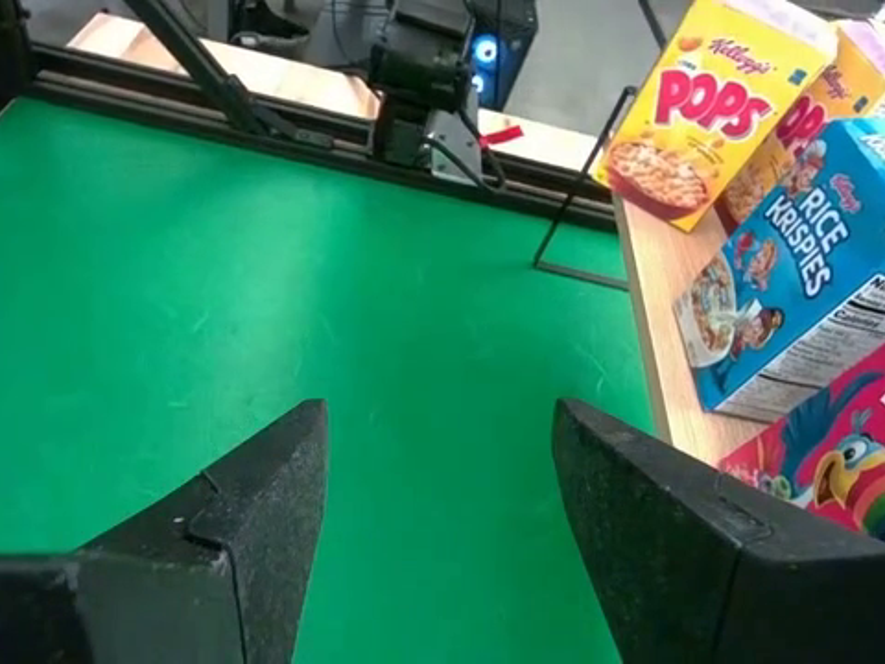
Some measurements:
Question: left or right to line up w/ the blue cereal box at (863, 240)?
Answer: Right, that's it.

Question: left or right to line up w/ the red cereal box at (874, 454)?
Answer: Right, that's it.

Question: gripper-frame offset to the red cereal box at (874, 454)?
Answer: Move the gripper 14.8 cm right, 5.1 cm down and 7.4 cm forward.

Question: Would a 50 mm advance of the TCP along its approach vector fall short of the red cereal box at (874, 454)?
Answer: yes

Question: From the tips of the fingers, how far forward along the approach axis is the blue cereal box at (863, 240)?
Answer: About 12.4 cm along the axis.

